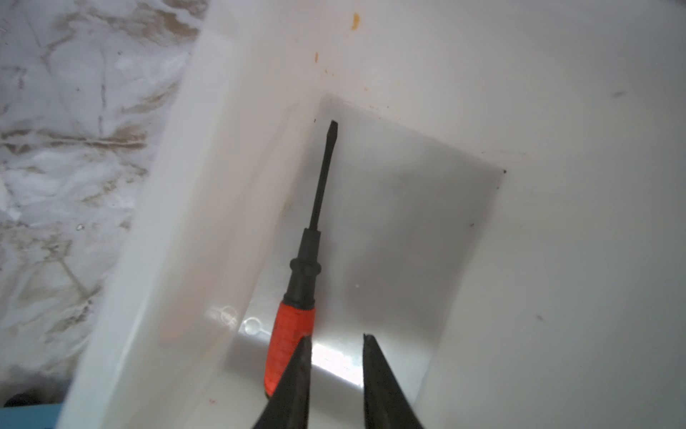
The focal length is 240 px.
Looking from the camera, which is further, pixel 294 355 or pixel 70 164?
pixel 70 164

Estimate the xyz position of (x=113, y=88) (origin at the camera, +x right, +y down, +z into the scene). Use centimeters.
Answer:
(-11.9, -6.2, 12.6)

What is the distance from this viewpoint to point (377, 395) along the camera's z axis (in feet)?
0.217

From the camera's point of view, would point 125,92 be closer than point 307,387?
No

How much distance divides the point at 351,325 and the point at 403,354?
0.031 m

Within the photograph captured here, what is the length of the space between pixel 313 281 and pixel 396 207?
5.4 cm

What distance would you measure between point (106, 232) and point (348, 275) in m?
0.131

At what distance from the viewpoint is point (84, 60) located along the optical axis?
12.6cm

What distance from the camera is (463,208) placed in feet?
0.404

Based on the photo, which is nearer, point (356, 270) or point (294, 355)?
point (294, 355)

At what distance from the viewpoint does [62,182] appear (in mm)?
128

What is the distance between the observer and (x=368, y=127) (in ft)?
0.400

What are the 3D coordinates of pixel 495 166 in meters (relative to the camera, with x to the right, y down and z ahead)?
(0.080, -0.022, 0.122)

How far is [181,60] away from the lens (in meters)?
0.125

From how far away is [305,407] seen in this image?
79 millimetres

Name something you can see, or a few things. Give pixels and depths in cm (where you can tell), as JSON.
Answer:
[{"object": "screwdriver", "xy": [297, 282], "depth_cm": 11.3}, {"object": "white bin", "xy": [519, 111]}]

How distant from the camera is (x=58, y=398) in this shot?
13.0 centimetres

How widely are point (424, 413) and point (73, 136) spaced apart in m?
0.225
